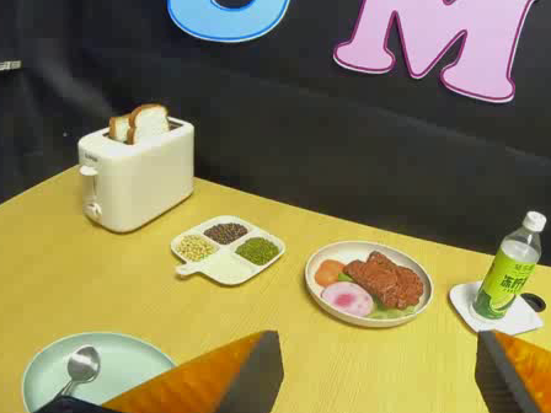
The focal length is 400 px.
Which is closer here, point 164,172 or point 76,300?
point 76,300

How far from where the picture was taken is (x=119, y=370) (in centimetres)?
42.2

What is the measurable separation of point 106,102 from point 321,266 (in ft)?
2.393

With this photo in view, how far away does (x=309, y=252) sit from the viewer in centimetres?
71.2

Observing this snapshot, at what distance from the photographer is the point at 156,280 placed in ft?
1.970

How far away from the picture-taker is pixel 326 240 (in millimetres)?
757

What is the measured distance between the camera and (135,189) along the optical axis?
2.226 feet

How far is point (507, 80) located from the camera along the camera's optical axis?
24.65 inches

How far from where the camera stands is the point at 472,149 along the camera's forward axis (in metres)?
0.721

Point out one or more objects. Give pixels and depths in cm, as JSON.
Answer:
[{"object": "white toaster", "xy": [135, 175], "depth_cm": 66.5}, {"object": "green bottle", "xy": [511, 268], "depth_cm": 47.1}, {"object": "pale green plate", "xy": [123, 363], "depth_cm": 43.2}]

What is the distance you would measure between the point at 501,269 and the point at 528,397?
47.0 cm

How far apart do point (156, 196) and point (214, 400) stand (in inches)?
26.52

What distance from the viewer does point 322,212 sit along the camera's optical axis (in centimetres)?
90.6

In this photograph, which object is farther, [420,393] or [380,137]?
[380,137]

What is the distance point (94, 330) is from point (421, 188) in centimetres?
68.1

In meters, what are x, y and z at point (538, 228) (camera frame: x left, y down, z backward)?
(-0.335, 0.037, -0.441)

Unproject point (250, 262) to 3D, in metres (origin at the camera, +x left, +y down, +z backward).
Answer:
(0.044, 0.103, -0.651)

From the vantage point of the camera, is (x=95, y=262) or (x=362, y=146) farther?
(x=362, y=146)
